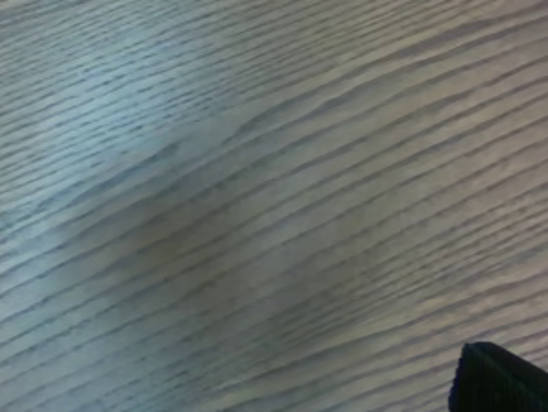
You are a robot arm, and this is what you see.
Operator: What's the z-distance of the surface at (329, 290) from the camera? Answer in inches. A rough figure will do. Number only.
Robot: 12
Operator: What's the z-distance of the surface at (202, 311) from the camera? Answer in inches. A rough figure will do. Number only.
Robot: 12
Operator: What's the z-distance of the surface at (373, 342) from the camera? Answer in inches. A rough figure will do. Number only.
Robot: 12
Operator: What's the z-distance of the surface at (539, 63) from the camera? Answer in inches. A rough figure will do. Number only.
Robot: 13
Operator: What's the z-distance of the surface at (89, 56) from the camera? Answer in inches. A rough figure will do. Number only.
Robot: 11
